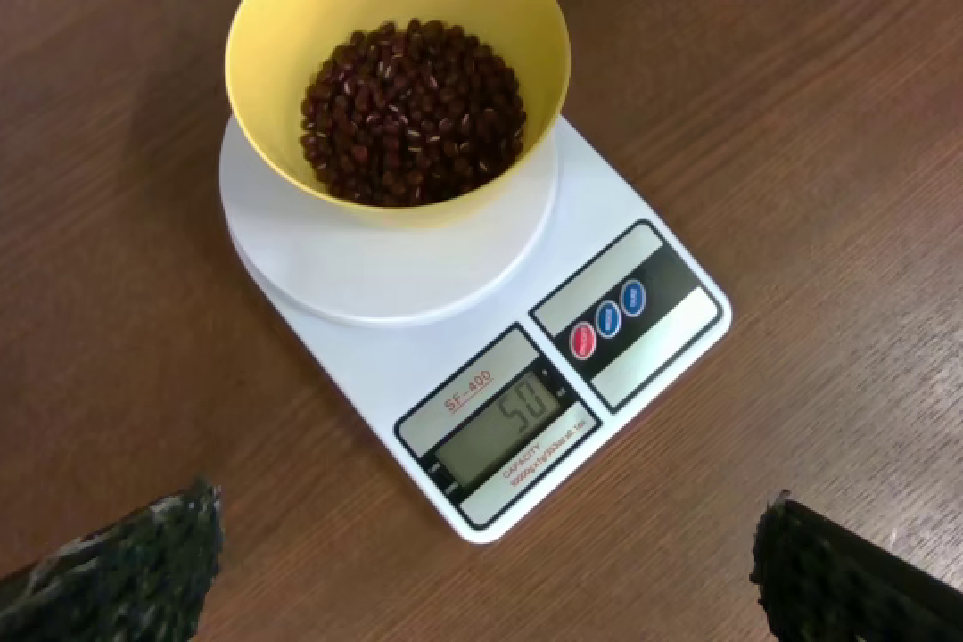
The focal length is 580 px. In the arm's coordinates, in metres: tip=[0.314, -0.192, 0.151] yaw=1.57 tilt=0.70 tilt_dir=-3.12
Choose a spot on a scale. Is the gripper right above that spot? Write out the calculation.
Scale: pixel (500, 329)
Spot straight below the gripper: (501, 492)
Gap right in the image: about -0.002 m
Gap up in the image: about 0.066 m
Image right, in the arm's axes = (cos(yaw), sin(yaw)) = (cos(1.57), sin(1.57)) = (0.001, 1.000)
Image up, in the arm's axes = (-sin(yaw), cos(yaw)) = (-1.000, 0.001)
Move = gap right * image right + gap up * image up = -0.002 * (0.001, 1.000) + 0.066 * (-1.000, 0.001) = (-0.066, -0.002) m
New position = tip + move = (0.314, -0.192) + (-0.066, -0.002) = (0.248, -0.194) m
Distance to move = sqrt((-0.066)^2 + (-0.002)^2) = 0.066 m
Lined up (within 0.02 m)? 0.066 >= 0.02, so no
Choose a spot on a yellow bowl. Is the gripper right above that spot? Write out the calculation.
Yellow bowl: pixel (286, 34)
Spot straight below the gripper: (501, 492)
Gap right in the image: about -0.084 m
Gap up in the image: about 0.169 m
Image right, in the arm's axes = (cos(yaw), sin(yaw)) = (cos(1.57), sin(1.57)) = (0.001, 1.000)
Image up, in the arm's axes = (-sin(yaw), cos(yaw)) = (-1.000, 0.001)
Move = gap right * image right + gap up * image up = -0.084 * (0.001, 1.000) + 0.169 * (-1.000, 0.001) = (-0.169, -0.084) m
New position = tip + move = (0.314, -0.192) + (-0.169, -0.084) = (0.145, -0.276) m
Distance to move = sqrt((-0.169)^2 + (-0.084)^2) = 0.189 m
Lined up (within 0.02 m)? 0.189 >= 0.02, so no
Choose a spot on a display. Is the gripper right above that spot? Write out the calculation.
Display: pixel (494, 434)
Spot straight below the gripper: (501, 492)
Gap right in the image: about -0.003 m
Gap up in the image: about 0.024 m
Image right, in the arm's axes = (cos(yaw), sin(yaw)) = (cos(1.57), sin(1.57)) = (0.001, 1.000)
Image up, in the arm's axes = (-sin(yaw), cos(yaw)) = (-1.000, 0.001)
Move = gap right * image right + gap up * image up = -0.003 * (0.001, 1.000) + 0.024 * (-1.000, 0.001) = (-0.024, -0.003) m
New position = tip + move = (0.314, -0.192) + (-0.024, -0.003) = (0.290, -0.195) m
Distance to move = sqrt((-0.024)^2 + (-0.003)^2) = 0.024 m
Lined up (within 0.02 m)? 0.024 >= 0.02, so no
